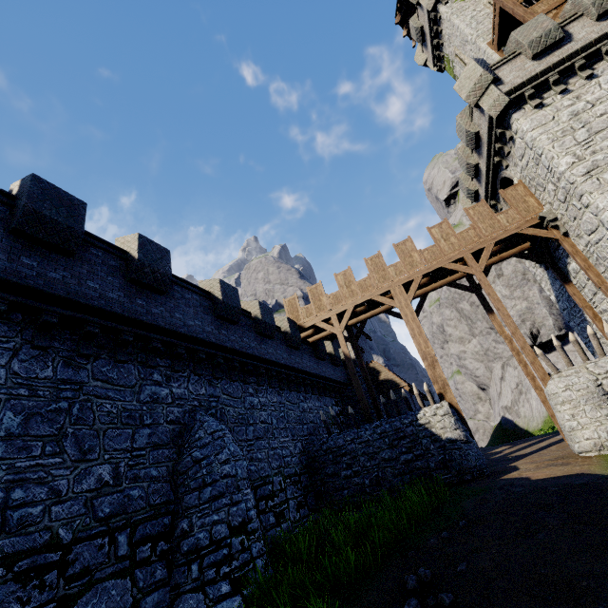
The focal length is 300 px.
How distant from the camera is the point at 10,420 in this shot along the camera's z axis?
6246 millimetres

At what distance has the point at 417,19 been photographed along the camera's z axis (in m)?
26.1

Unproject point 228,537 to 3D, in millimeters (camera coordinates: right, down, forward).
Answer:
(-2017, 6227, 8117)

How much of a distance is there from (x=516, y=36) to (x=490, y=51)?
22.2ft

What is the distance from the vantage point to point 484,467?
40.9ft

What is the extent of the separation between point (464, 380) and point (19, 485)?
6186 cm

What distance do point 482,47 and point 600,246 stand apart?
16.5 meters

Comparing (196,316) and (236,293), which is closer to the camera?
(196,316)

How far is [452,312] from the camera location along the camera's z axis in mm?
52688

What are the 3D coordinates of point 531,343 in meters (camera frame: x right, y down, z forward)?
(27.65, 4.79, 36.94)

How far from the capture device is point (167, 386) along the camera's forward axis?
10.0 metres

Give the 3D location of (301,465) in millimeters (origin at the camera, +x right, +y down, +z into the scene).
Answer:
(-117, 7941, 14992)

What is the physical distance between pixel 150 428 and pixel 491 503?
10.1 meters

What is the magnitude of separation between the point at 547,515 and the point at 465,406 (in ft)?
189

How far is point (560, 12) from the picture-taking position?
48.8 feet

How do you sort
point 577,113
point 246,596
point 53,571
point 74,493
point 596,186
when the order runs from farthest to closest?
point 577,113
point 596,186
point 246,596
point 74,493
point 53,571

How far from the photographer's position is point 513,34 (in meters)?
14.3

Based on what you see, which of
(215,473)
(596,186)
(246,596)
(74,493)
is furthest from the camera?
(596,186)

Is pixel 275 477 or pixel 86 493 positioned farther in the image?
pixel 275 477

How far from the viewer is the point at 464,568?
616 cm

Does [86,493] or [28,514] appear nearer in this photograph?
[28,514]

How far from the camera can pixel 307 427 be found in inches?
675

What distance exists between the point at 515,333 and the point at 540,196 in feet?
23.0
